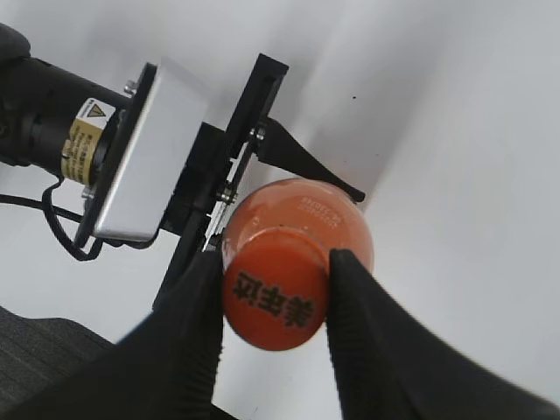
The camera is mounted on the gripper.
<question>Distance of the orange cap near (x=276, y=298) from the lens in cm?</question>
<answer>11.0 centimeters</answer>
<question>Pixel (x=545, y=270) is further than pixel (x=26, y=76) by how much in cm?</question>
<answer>9.9 centimeters</answer>
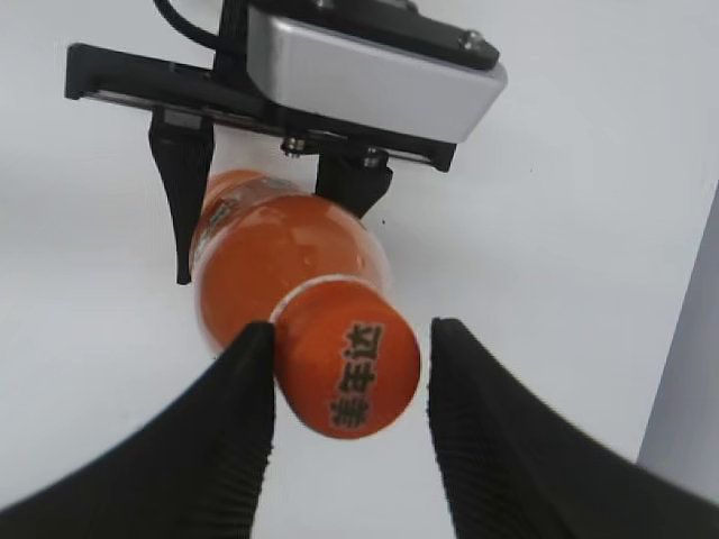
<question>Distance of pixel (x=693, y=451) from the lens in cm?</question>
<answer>48.1 centimeters</answer>
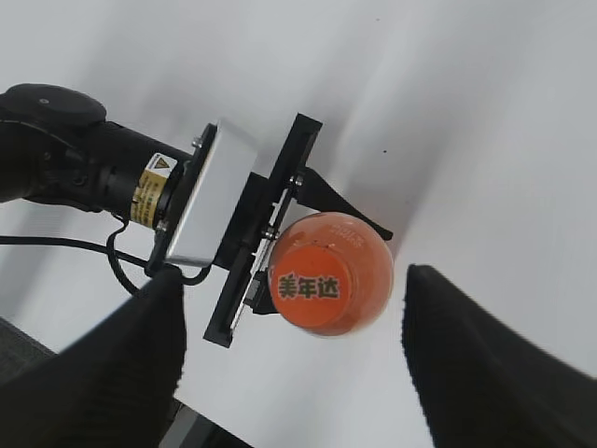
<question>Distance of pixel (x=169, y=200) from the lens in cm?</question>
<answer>28.5 centimeters</answer>
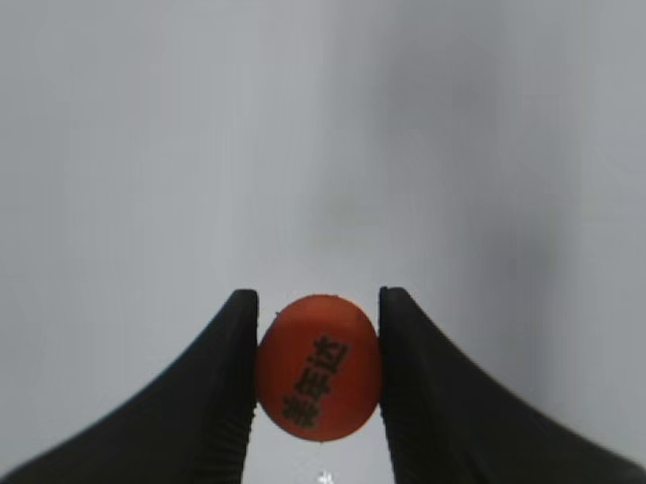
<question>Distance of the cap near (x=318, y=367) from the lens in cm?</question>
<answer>10.6 centimeters</answer>
